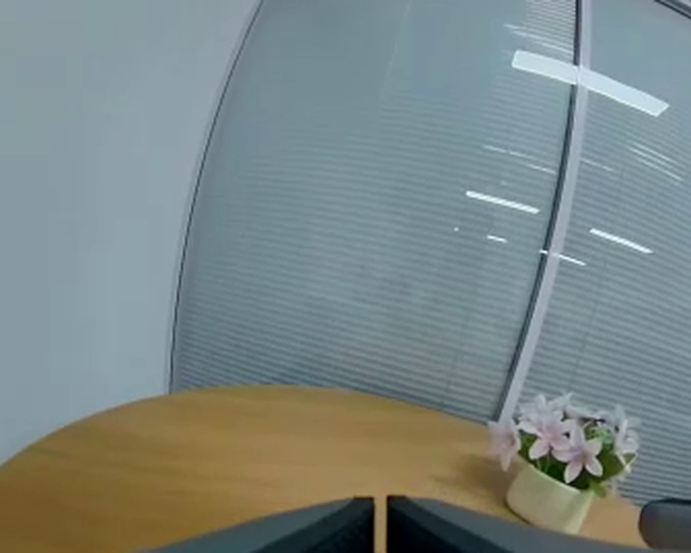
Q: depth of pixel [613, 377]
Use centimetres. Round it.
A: 64 cm.
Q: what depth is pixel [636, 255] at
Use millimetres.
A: 646 mm.
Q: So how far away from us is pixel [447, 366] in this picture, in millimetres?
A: 761 mm.
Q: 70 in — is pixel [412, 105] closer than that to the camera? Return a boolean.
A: True
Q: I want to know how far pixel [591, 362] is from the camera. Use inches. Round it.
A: 26 in.
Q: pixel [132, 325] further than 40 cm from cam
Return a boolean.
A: True
